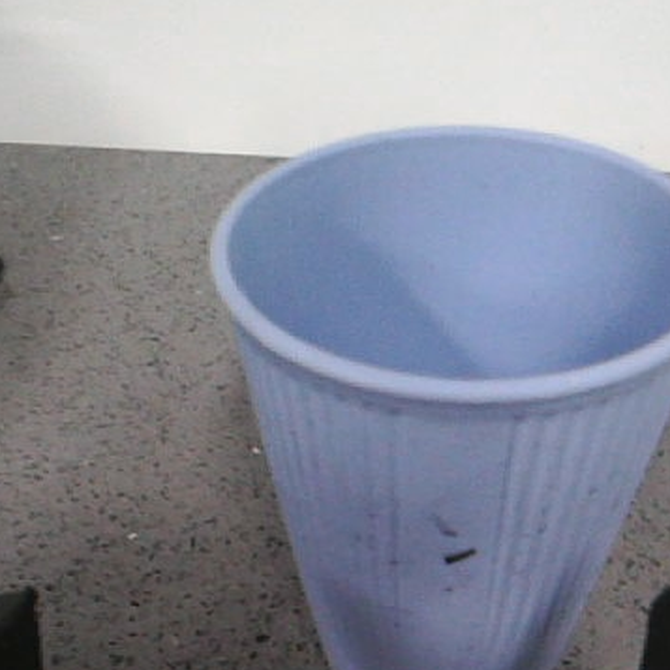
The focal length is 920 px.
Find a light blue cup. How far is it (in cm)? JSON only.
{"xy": [472, 308], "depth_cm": 18.7}
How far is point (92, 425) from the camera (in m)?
0.28
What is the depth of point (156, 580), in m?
0.23
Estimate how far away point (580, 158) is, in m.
0.17
